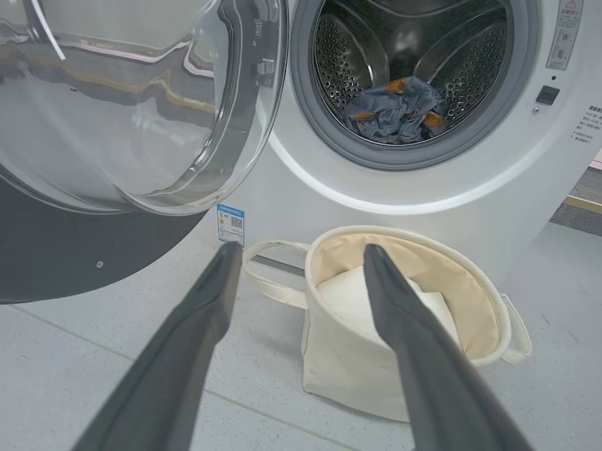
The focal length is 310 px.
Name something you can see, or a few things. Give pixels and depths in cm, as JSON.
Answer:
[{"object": "washing machine", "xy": [476, 187], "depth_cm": 48.1}, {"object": "clothes", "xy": [395, 115], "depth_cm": 56.0}, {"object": "basket", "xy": [346, 364], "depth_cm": 41.6}]

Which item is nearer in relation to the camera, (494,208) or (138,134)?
(138,134)

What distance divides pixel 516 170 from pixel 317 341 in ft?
1.283

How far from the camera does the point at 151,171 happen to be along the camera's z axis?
32.4 cm

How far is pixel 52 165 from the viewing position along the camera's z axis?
23.3 centimetres

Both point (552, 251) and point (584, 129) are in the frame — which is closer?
point (584, 129)

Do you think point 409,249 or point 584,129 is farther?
point 409,249

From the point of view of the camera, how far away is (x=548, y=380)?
56.8cm

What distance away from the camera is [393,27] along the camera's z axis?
0.680m

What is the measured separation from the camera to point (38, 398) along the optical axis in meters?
0.451

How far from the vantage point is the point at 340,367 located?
0.429 metres

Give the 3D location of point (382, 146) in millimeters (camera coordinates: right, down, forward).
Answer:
(144, -140, 532)

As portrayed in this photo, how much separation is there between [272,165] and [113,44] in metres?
0.337

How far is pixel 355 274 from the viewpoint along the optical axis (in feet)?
1.891

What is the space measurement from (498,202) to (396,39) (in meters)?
0.468

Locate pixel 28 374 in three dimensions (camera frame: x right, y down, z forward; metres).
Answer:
(-0.429, 0.235, 0.478)

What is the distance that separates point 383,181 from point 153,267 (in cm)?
51.9

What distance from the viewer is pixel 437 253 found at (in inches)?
21.23
